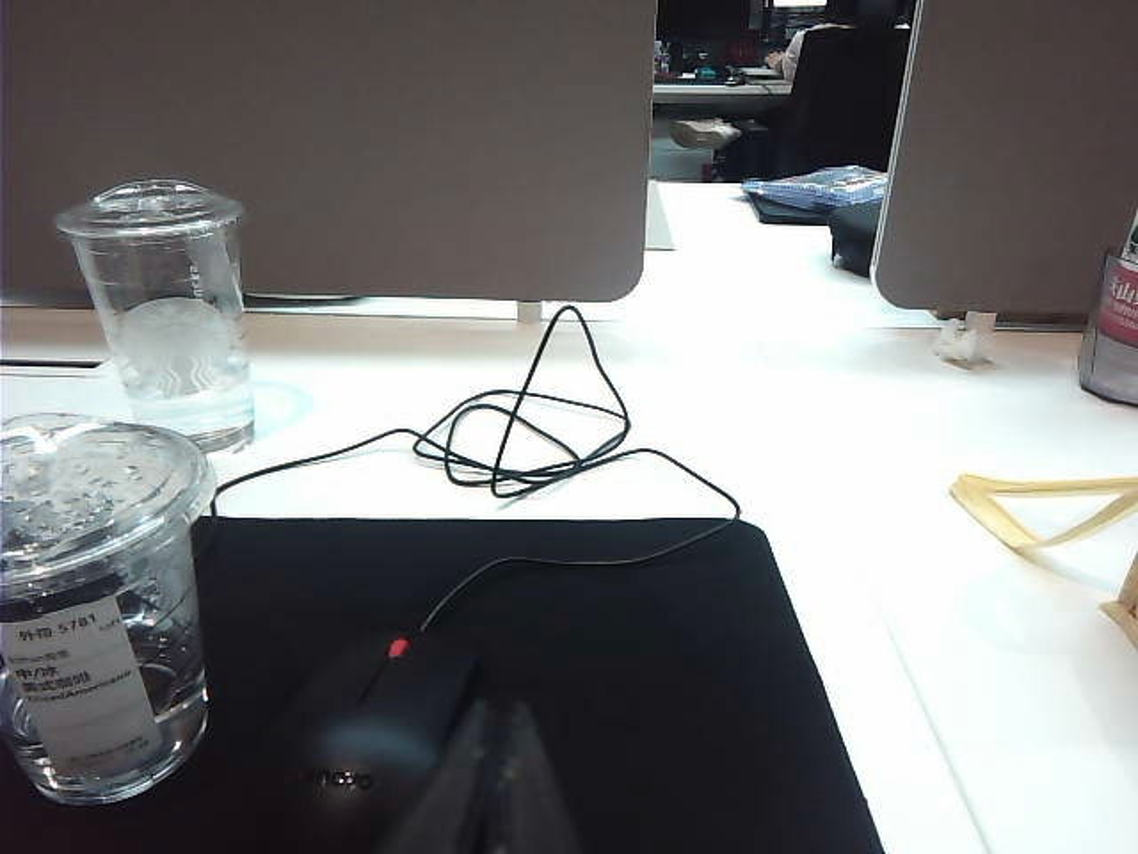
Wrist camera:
<question>How much distance separates the camera from the cup at (x=155, y=241)? A rough figure will do.</question>
<answer>About 42 centimeters.</answer>
<question>So how long's the cup at (x=155, y=241)? A rough figure will do.</question>
<answer>About 17 centimeters.</answer>
